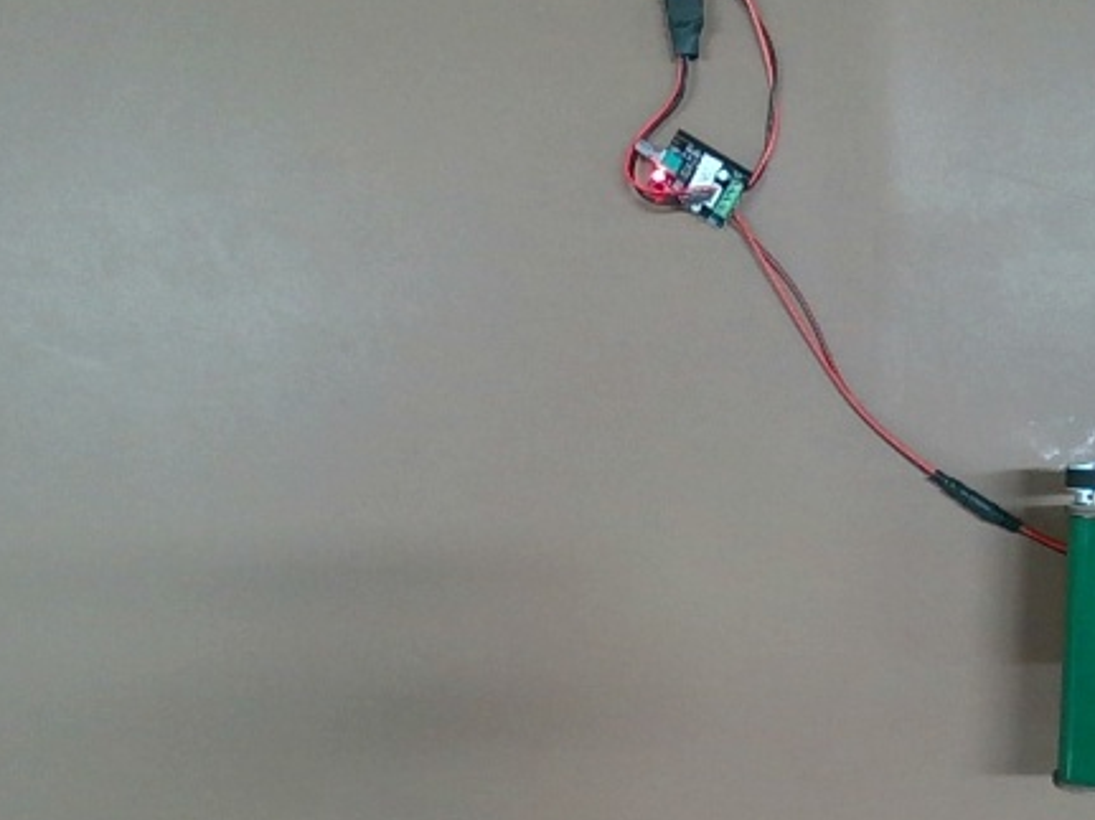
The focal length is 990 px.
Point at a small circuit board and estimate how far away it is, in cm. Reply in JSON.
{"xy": [689, 161], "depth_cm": 54.9}
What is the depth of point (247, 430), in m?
0.601
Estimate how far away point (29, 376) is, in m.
0.603
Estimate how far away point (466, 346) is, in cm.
58.4
